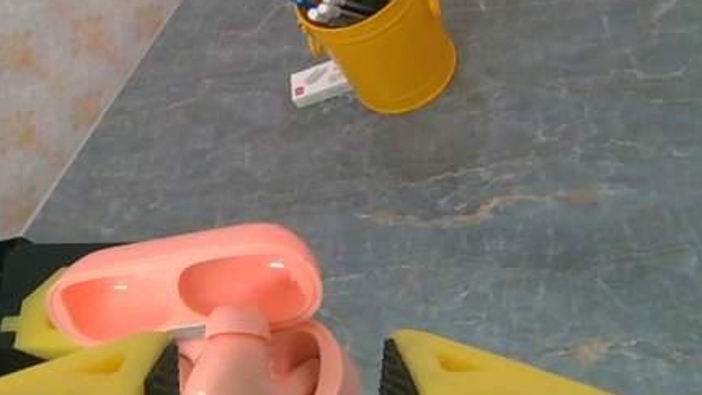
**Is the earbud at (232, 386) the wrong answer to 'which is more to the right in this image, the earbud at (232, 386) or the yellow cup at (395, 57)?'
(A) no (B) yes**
B

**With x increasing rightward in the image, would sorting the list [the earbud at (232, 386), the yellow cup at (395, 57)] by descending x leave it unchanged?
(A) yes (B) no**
B

